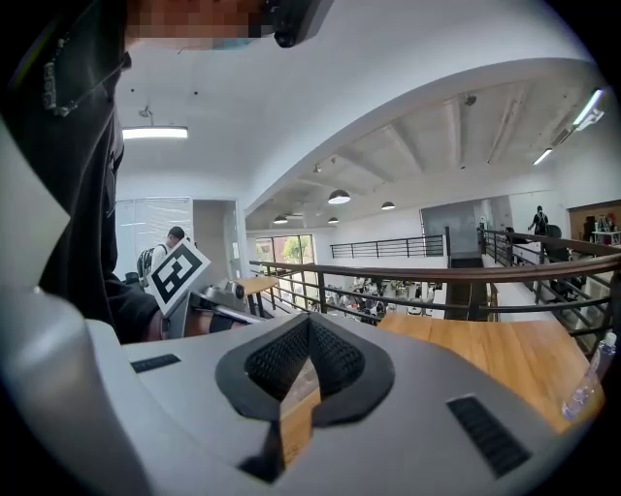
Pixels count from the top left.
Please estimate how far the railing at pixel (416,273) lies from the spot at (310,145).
~144cm
